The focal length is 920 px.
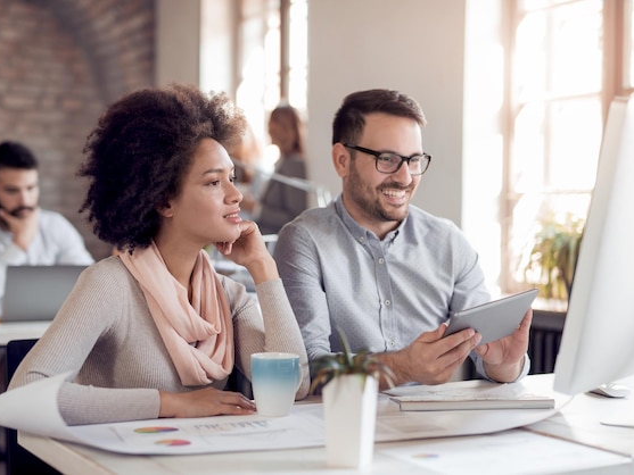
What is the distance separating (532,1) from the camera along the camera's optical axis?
387 cm

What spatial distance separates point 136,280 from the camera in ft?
5.50

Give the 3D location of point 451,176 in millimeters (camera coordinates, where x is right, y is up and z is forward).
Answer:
(557, 253, 3828)

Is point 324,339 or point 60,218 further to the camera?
point 60,218

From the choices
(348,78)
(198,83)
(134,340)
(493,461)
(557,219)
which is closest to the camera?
(493,461)

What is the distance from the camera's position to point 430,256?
2220 millimetres

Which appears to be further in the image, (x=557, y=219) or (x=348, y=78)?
(x=348, y=78)

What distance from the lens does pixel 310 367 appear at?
179 centimetres

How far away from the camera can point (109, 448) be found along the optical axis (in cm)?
123

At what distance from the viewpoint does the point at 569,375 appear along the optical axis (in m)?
1.22

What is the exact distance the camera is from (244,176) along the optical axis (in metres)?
5.06

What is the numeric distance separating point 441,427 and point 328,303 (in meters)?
0.73

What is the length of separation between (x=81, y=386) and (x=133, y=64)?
5.53m

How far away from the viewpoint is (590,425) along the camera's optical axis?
4.77 ft

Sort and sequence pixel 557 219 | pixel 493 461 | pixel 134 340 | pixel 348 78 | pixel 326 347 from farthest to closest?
pixel 348 78 → pixel 557 219 → pixel 326 347 → pixel 134 340 → pixel 493 461

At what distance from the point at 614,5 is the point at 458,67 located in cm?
65

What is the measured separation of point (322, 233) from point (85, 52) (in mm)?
5531

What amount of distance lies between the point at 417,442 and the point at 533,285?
256 centimetres

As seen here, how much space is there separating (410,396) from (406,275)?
57 cm

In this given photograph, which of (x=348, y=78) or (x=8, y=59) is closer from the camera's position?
(x=348, y=78)

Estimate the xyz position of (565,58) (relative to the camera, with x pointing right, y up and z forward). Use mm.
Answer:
(1004, 726, 3731)

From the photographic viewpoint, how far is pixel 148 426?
140 cm

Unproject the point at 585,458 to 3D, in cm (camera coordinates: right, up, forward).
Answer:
(36, -30, 123)
